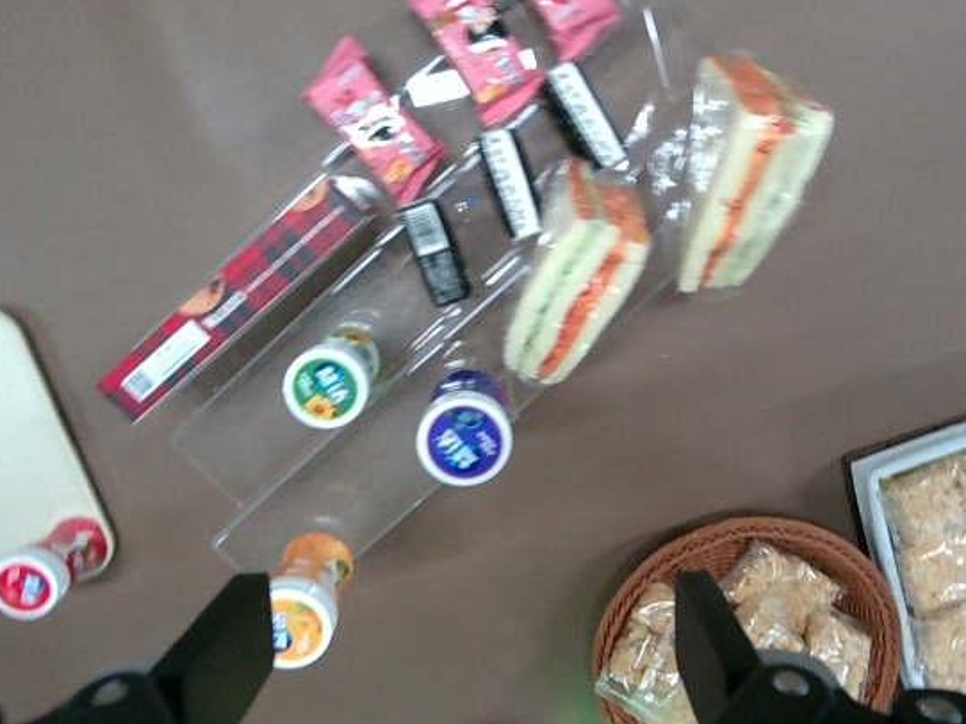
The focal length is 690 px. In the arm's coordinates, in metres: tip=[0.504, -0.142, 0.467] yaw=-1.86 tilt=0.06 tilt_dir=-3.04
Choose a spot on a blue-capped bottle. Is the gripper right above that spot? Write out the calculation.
Blue-capped bottle: pixel (464, 441)
Where the gripper would land: (502, 309)
Gap right in the image ≈ -0.021 m
Gap up in the image ≈ -0.048 m
Image right, in the arm's axes = (cos(yaw), sin(yaw)) = (cos(-1.86), sin(-1.86)) = (-0.285, -0.958)
Image up, in the arm's axes = (-sin(yaw), cos(yaw)) = (0.958, -0.285)
Move = gap right * image right + gap up * image up = -0.021 * (-0.285, -0.958) + (-0.048) * (0.958, -0.285) = (-0.040, 0.034) m
Goal = tip + move = (0.504, -0.142) + (-0.040, 0.034) = (0.464, -0.108) m
Distance to move = sqrt((-0.040)^2 + 0.034^2) = 0.052 m
Lined up (within 0.02 m)? 0.052 >= 0.02, so no
